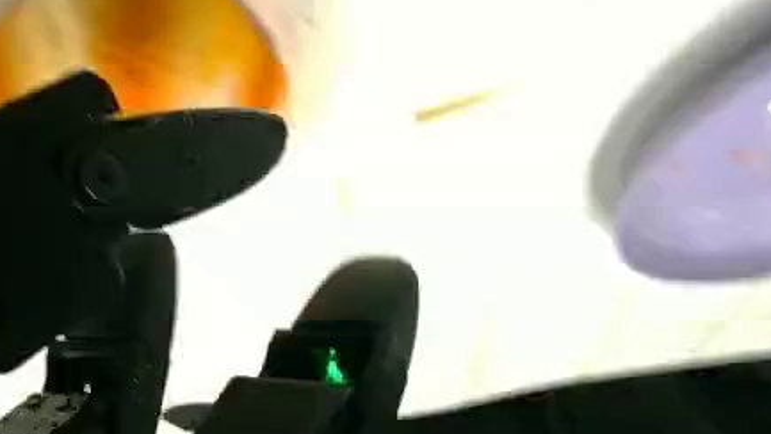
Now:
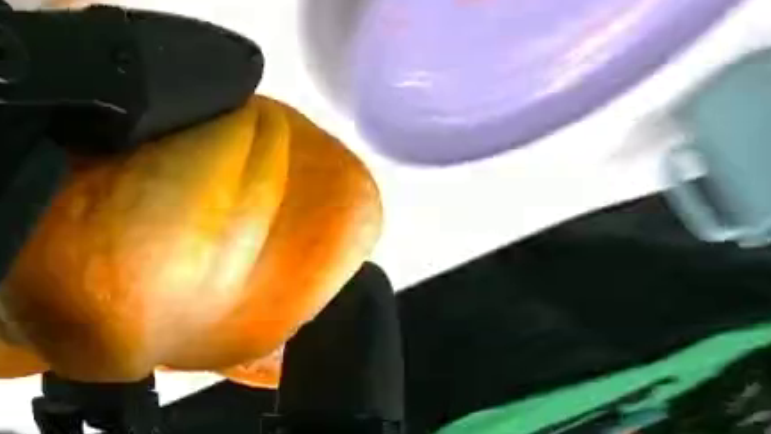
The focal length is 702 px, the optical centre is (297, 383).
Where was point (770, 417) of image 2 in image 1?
out of view
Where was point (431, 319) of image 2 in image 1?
[601, 416]
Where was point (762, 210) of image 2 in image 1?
out of view
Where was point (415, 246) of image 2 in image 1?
[622, 342]
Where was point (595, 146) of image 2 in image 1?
out of view
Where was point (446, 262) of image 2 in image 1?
[642, 364]
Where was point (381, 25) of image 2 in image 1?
[669, 164]
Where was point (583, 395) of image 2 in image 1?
out of view
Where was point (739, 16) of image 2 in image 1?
out of view
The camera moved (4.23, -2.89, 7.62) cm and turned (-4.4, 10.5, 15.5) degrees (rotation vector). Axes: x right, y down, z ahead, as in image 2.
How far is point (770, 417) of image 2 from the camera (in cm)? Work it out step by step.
Match in image 1: out of view, so can't triangulate
Estimated depth ≈ 346.5 cm
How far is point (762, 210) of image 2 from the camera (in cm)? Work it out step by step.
Match in image 1: out of view, so can't triangulate
Estimated depth ≈ 39.8 cm
